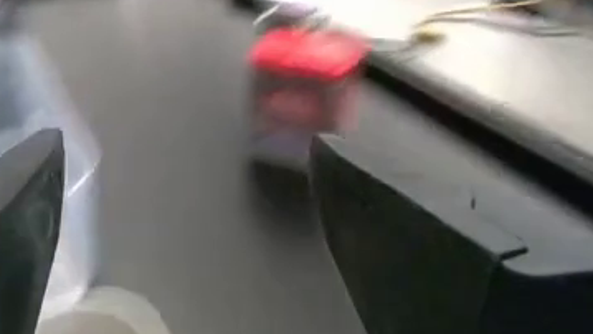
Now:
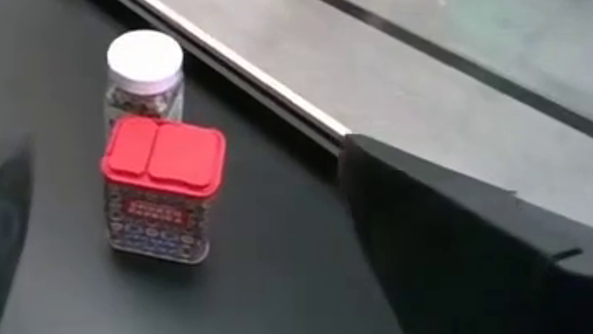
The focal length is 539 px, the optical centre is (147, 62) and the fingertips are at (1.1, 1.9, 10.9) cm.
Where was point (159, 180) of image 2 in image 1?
[297, 63]
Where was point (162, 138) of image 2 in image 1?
[303, 44]
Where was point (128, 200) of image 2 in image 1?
[270, 94]
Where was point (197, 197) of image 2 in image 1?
[326, 78]
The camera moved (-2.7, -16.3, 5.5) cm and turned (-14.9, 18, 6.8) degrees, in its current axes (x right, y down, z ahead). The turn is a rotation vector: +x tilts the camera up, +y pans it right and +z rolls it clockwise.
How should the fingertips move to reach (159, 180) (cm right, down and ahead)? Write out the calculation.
Same point in image 1: (297, 63)
Lens distortion: small
Without the rotation = (297, 63) rotated by (14.9, -18, -6.8) degrees = (116, -87)
Shift in y = -87 - 180 = -267 px
Pixels from centre = -87 - 62 = -149 px
Depth = (focal length · move down - pixels from centre · move ahead) / shift = (539 · (-16.3) - (-149) · 5.5) / (-267) = (-8785.7 - (-819.5)) / (-267) = -7966.2 / (-267) = 29.8 cm
Right of the camera = (x - centre x) · depth / focal length = (159 - 147) · 29.8 / 539 = 0.7 cm
Down from the camera = (y - centre y) · depth / focal length = (180 - 62) · 29.8 / 539 = 6.5 cm
From the fingertips = (right, down, depth) - fingertips = (0.7, 6.5, 29.8) - (1.1, 1.9, 10.9) = (-0.4, 4.6, 18.9) cm
Between the fingers? no
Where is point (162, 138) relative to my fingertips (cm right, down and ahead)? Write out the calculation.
Same point in image 1: (303, 44)
Lens distortion: small
Without the rotation = (303, 44) rotated by (14.9, -18, -6.8) degrees = (120, -107)
Shift in y = -107 - 138 = -245 px
Pixels from centre = -107 - 62 = -169 px
Depth = (focal length · move down - pixels from centre · move ahead) / shift = (539 · (-16.3) - (-169) · 5.5) / (-245) = (-8785.7 - (-929.5)) / (-245) = -7856.2 / (-245) = 32.1 cm
Right of the camera = (x - centre x) · depth / focal length = (162 - 147) · 32.1 / 539 = 0.9 cm
Down from the camera = (y - centre y) · depth / focal length = (138 - 62) · 32.1 / 539 = 4.5 cm
From the fingertips = (right, down, depth) - fingertips = (0.9, 4.5, 32.1) - (1.1, 1.9, 10.9) = (-0.2, 2.6, 21.2) cm
Between the fingers? no
